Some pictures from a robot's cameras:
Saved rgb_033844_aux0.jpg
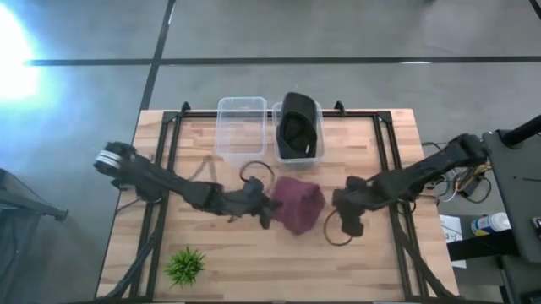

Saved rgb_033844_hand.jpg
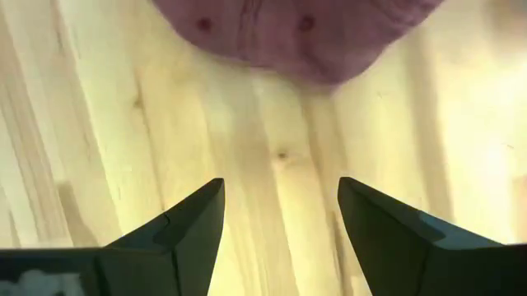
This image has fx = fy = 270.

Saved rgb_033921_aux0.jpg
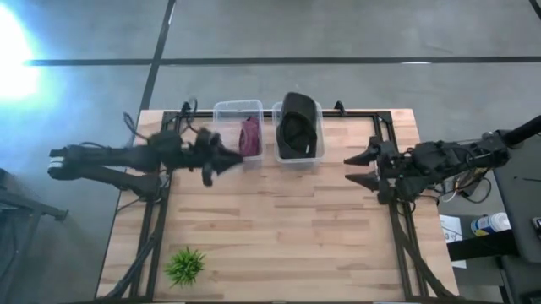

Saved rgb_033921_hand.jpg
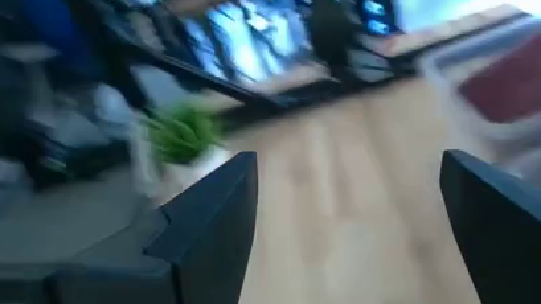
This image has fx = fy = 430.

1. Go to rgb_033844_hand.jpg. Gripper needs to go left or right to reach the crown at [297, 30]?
right
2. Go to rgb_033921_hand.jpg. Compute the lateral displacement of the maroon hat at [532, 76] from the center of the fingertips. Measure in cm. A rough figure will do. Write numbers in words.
right twenty centimetres
